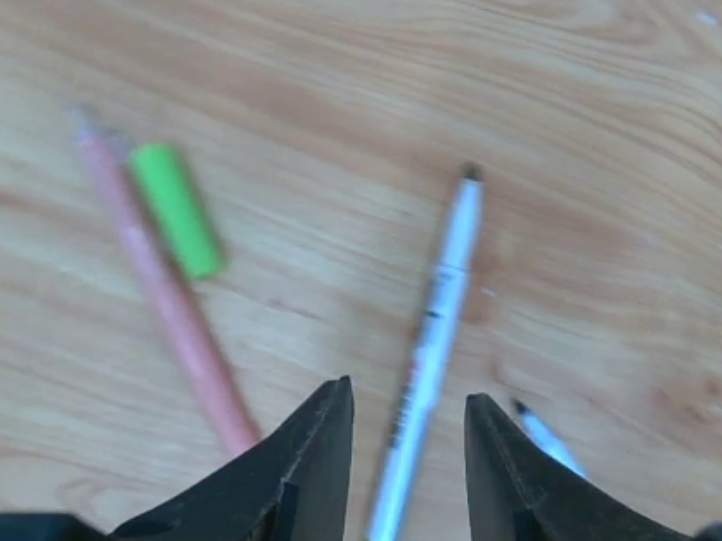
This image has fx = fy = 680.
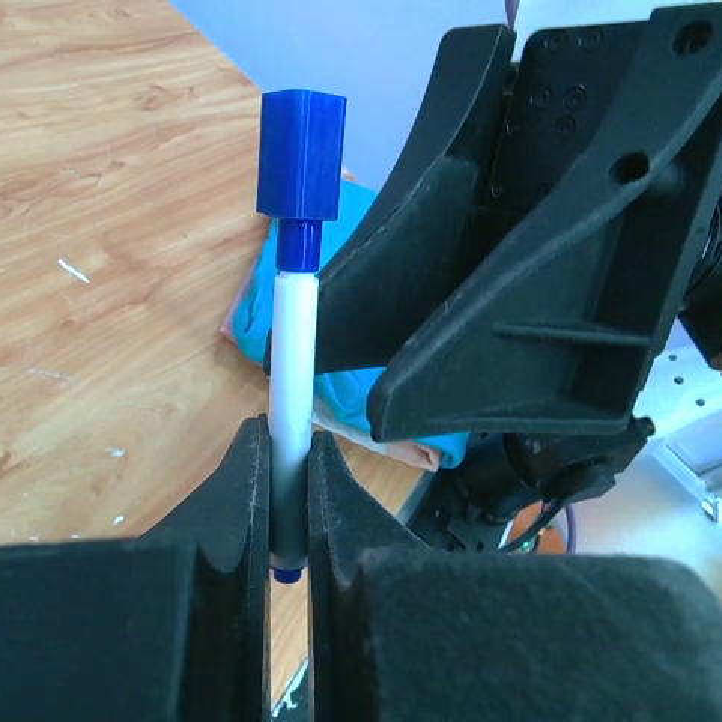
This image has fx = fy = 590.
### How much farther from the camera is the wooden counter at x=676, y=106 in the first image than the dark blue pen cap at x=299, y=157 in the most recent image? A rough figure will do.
12 centimeters

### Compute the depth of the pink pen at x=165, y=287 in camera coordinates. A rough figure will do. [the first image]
21 centimeters

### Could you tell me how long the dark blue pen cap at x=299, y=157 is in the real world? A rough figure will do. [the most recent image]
2 centimeters

